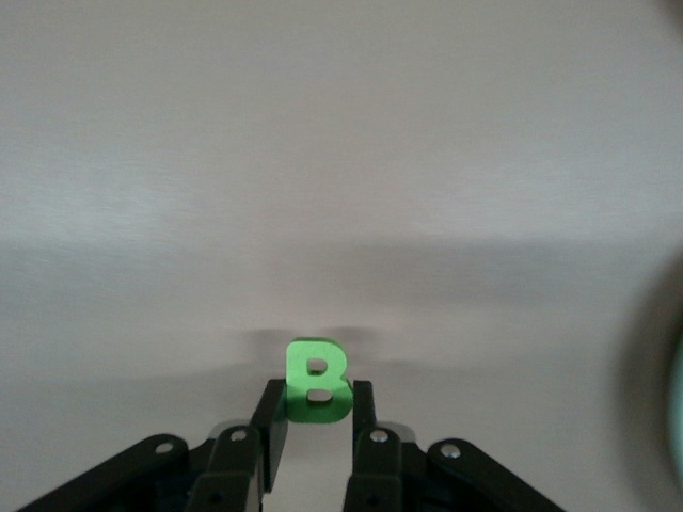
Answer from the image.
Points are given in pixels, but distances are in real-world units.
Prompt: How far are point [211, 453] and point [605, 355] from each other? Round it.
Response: approximately 18cm

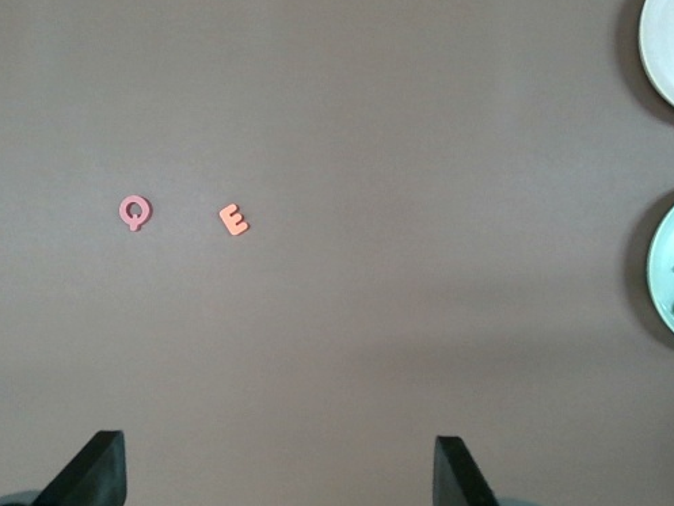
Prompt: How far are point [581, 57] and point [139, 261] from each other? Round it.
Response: approximately 54cm

